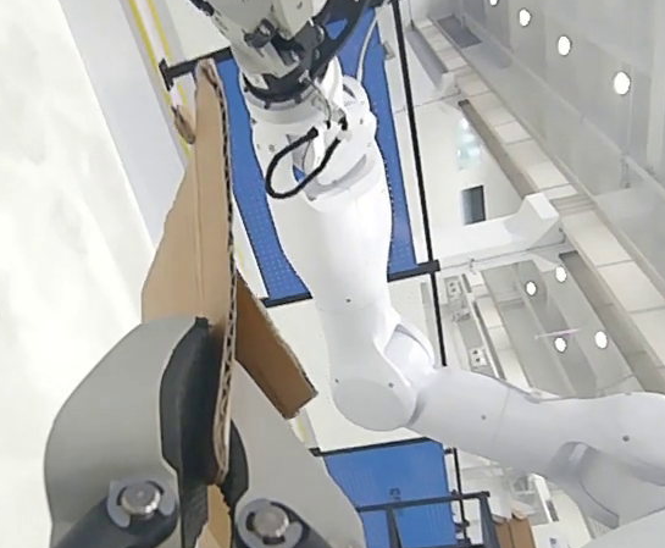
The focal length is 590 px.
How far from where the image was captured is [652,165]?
18.634 ft

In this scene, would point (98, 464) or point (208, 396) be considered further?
point (208, 396)

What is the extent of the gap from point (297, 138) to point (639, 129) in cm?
601.0

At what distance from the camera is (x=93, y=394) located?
10.0cm

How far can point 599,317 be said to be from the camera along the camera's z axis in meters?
5.892

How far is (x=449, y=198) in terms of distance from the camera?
6.720 m

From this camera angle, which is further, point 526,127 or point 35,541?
point 526,127

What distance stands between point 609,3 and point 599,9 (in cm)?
13.0

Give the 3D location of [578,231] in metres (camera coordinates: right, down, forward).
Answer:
(2.315, -0.379, 6.199)

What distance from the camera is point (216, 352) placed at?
0.123m

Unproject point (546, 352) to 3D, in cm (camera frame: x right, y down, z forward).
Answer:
(203.5, 76.6, 604.3)

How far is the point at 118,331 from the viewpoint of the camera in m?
0.584

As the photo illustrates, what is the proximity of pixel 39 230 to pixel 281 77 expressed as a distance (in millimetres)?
230

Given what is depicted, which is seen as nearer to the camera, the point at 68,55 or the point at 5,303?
the point at 5,303

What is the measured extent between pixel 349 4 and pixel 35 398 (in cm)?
38.3

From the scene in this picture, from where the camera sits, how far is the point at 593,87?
6340mm

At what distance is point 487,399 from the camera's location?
0.674m
